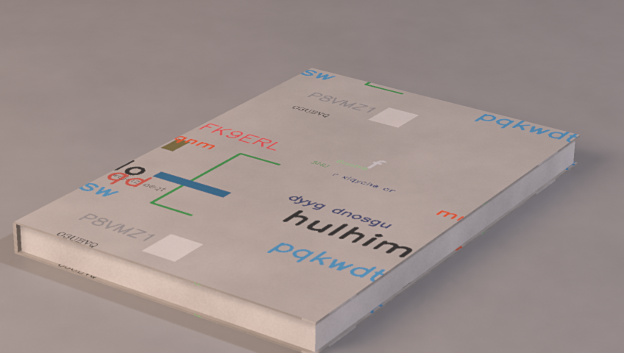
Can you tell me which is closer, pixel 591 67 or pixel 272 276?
pixel 272 276

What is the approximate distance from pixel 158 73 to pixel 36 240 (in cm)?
23.4

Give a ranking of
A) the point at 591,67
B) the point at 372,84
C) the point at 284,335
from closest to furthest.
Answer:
the point at 284,335
the point at 372,84
the point at 591,67

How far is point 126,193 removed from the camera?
0.836 m

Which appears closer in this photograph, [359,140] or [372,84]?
[359,140]

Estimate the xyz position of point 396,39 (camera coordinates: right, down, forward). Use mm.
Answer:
(50, -81, 1078)

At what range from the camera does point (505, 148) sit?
889 mm

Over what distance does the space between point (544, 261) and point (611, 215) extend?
0.201 ft

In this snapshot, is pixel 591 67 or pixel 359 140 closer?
pixel 359 140

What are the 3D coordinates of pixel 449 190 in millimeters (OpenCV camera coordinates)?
(64, 6, 844)

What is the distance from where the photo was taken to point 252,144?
891 mm

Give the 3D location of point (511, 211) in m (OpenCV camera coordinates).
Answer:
(0.094, 0.016, 0.859)

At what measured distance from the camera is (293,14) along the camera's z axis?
111.7 cm

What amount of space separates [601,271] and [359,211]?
0.111m

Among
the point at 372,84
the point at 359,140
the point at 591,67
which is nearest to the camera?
the point at 359,140

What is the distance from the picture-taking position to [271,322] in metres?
0.743

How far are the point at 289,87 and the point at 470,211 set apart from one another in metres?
0.173

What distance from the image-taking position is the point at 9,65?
1.030m

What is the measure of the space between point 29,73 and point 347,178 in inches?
9.74

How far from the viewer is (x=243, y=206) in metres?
0.826

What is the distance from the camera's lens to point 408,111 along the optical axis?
0.932m

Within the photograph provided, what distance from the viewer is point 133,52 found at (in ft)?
3.452

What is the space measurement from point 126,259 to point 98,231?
0.030 m
